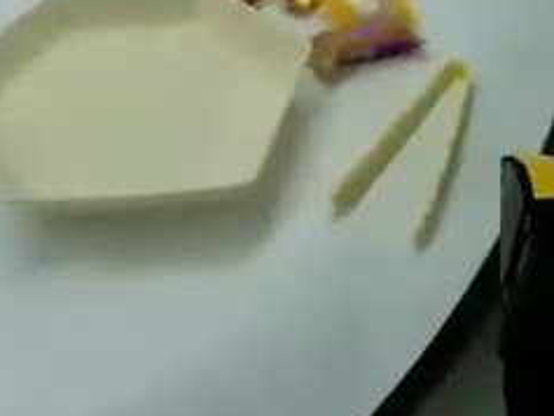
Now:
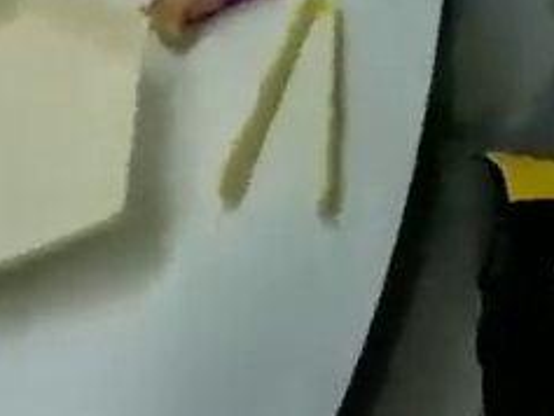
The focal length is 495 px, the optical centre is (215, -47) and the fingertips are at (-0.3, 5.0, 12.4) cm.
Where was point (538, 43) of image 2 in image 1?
out of view
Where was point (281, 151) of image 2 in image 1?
[394, 182]
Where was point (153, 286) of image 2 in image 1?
[256, 261]
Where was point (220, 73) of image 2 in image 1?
[359, 109]
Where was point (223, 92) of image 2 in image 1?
[357, 124]
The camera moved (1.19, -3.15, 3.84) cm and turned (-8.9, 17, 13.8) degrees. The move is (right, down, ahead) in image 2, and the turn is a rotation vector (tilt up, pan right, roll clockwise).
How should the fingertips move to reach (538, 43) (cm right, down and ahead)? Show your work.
In image 1: out of view, so can't triangulate
Estimated depth ≈ 22.6 cm
Right of the camera ≈ 17.7 cm
Down from the camera ≈ 4.9 cm
Offset = (right, down, depth) − fingertips = (17.7, 4.9, 22.6) − (-0.3, 5.0, 12.4) = (18.0, -0.1, 10.2) cm
Would the fingertips close on that exact spot? no
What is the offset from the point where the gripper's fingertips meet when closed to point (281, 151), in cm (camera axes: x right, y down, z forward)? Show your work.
In image 1: (394, 182)
Lens distortion: too large to triangulate
Estimated depth ≈ 22.7 cm
Right of the camera ≈ 3.2 cm
Down from the camera ≈ 9.7 cm
Offset = (right, down, depth) − fingertips = (3.2, 9.7, 22.7) − (-0.3, 5.0, 12.4) = (3.5, 4.7, 10.3) cm
Would the fingertips close on that exact spot? no
